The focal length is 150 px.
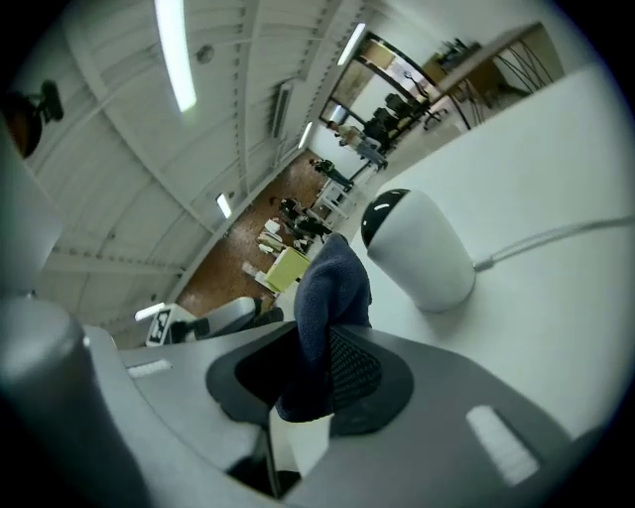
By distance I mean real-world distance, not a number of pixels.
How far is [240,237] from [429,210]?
4.91 metres

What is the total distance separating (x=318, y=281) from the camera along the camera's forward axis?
9.6cm

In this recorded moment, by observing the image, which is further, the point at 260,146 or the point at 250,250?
the point at 250,250

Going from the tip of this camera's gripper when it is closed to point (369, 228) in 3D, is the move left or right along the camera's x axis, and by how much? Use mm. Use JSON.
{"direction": "right", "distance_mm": 49}

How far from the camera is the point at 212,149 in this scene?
2.06m

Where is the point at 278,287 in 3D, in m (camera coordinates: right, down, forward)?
(-0.504, 0.517, 1.993)

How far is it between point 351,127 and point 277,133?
175.7cm

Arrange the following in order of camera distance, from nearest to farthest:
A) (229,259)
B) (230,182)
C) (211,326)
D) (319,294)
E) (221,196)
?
(319,294) < (211,326) < (221,196) < (230,182) < (229,259)

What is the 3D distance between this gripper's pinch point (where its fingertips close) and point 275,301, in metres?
4.26

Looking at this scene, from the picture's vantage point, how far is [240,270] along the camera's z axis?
167.12 inches

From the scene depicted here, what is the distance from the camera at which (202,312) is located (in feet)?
12.02

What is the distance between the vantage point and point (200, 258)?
12.563ft

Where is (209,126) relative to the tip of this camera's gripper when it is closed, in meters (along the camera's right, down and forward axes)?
(-1.603, -1.941, 1.509)

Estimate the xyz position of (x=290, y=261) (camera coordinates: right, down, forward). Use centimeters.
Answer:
(-36.0, 17.1, 214.9)

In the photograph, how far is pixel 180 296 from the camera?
3.50 meters

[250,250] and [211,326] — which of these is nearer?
[211,326]

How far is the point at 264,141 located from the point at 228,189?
1.57m

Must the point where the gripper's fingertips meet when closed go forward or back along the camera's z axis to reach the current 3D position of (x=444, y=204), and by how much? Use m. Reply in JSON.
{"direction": "forward", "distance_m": 0.069}

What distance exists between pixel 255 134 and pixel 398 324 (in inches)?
160.92

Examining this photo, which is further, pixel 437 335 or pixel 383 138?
pixel 383 138

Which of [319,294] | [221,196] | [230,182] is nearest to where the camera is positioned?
[319,294]

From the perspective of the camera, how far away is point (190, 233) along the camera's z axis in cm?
309.1

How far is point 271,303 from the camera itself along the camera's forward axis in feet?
13.15

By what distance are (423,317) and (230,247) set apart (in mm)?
4911

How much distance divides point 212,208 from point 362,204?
12.070ft

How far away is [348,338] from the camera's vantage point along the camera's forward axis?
0.258ft

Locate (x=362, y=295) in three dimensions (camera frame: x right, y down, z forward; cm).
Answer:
(3.4, 3.2, 10.2)
